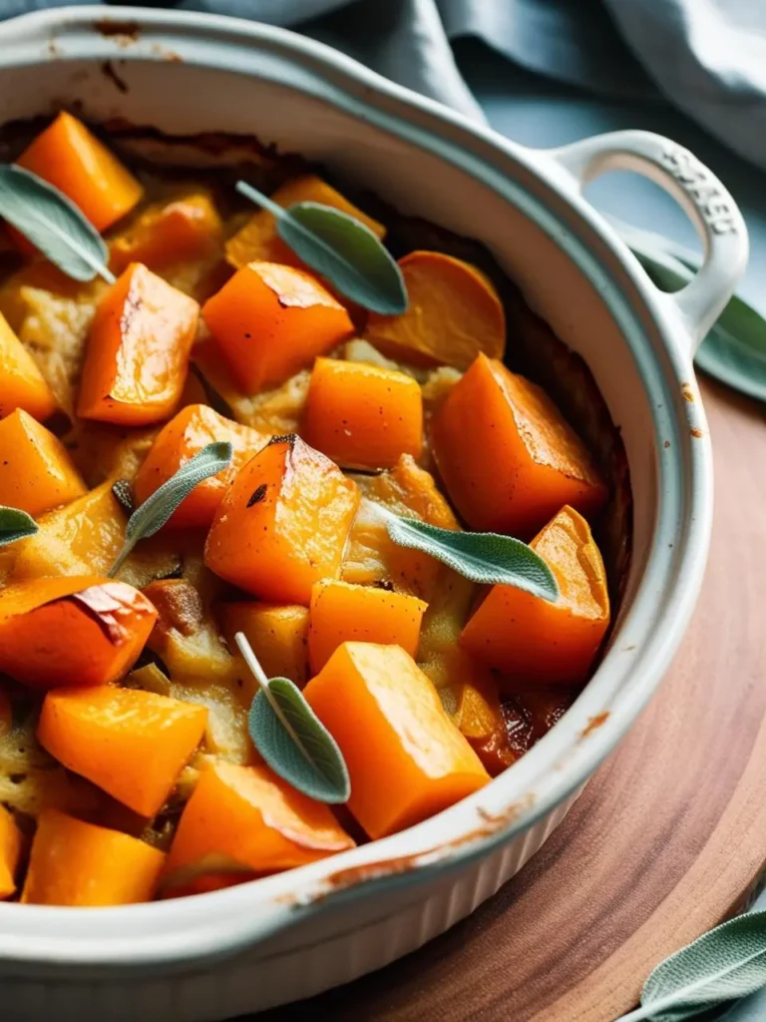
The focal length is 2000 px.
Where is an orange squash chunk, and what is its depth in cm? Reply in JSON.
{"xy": [251, 824], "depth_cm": 42.7}
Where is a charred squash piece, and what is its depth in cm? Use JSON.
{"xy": [391, 738], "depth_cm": 43.6}
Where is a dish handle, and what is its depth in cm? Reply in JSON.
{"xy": [690, 199], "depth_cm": 51.5}
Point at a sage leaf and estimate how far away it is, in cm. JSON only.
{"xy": [293, 736], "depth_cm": 43.9}
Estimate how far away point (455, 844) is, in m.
0.409
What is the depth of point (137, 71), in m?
0.560
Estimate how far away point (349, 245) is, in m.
0.544
